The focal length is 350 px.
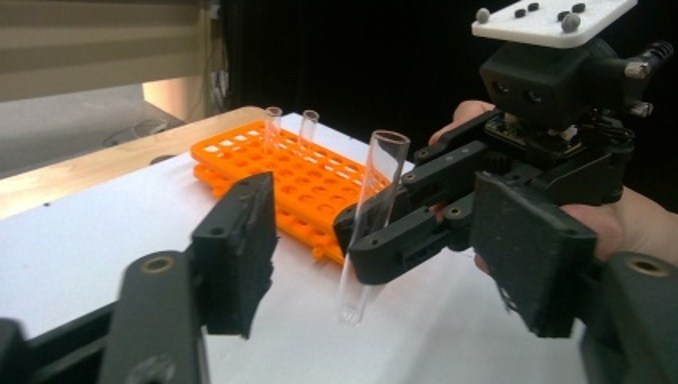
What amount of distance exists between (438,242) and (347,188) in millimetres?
231

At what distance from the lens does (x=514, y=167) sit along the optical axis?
0.543ft

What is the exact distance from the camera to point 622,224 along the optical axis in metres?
0.16

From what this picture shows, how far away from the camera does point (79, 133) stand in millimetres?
1683

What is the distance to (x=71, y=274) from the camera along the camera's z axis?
11.05 inches

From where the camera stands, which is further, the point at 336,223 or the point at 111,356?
the point at 336,223

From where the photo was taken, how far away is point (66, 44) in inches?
49.06

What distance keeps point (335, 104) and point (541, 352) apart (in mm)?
1160

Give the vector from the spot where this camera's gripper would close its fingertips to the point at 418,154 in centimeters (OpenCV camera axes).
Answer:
(3.3, -2.3, 7.8)

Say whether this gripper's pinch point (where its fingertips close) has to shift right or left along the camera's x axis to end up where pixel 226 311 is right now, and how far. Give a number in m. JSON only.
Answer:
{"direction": "left", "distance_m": 0.034}

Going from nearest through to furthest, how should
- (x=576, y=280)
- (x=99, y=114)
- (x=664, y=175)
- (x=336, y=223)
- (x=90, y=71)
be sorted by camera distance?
(x=576, y=280) → (x=336, y=223) → (x=664, y=175) → (x=90, y=71) → (x=99, y=114)

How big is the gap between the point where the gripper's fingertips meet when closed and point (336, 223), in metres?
0.06

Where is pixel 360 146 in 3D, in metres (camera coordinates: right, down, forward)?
(0.035, -0.074, 0.560)

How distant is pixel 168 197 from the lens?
0.38 metres

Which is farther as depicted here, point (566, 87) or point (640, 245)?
point (640, 245)

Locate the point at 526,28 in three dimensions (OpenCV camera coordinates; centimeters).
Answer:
(7.5, -6.6, 13.8)

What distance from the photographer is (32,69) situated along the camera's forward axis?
120.6 cm

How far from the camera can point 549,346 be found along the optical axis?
0.30m

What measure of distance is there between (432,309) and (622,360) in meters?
0.27

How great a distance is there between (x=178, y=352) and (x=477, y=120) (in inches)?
7.16

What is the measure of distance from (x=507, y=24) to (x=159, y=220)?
0.34 meters

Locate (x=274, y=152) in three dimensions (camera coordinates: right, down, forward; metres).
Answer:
(-0.075, -0.046, 0.402)

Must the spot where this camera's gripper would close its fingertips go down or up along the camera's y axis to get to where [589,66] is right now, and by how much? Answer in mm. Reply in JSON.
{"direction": "up", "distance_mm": 50}

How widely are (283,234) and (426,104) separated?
34.68 inches

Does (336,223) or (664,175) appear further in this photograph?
(664,175)

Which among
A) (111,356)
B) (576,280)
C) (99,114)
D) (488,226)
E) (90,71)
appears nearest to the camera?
(111,356)

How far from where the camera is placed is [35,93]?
124.8 cm
